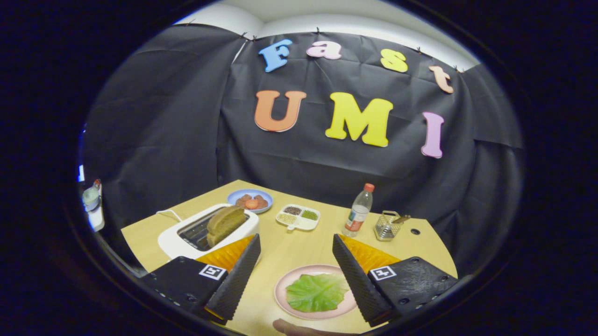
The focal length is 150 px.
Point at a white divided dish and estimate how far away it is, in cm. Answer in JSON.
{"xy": [297, 225], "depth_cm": 51.1}
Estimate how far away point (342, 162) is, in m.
0.809
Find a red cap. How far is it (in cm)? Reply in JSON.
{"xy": [369, 187], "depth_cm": 44.2}
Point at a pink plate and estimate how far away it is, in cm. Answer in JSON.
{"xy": [288, 279], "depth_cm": 25.9}
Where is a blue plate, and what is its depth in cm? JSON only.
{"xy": [240, 193], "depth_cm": 66.3}
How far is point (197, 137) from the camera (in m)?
0.745
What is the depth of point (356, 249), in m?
0.105
